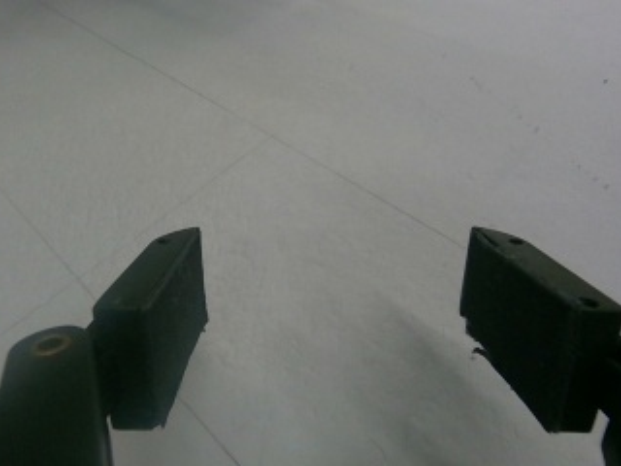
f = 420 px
What is the depth value of the spot at (x=142, y=68)? In cm, please.

21.6cm.

What is the depth value of the spot at (x=486, y=253)? In cm, please.

8.9cm.

What is the depth value of the spot at (x=196, y=99)? In cm, please.

19.8cm.

What is the depth value of the spot at (x=540, y=274)? In cm, please.

7.6cm.

What is the depth value of the spot at (x=142, y=447)? In cm, please.

11.1cm.

What is the depth value of the spot at (x=299, y=167)? In cm, please.

16.9cm.

Depth of the spot at (x=111, y=68) from the viewer? In cm, please.

21.8cm.

Could you tell me how far apart the spot at (x=486, y=253) and the spot at (x=142, y=447) really are? In cm, please.

10.0cm.

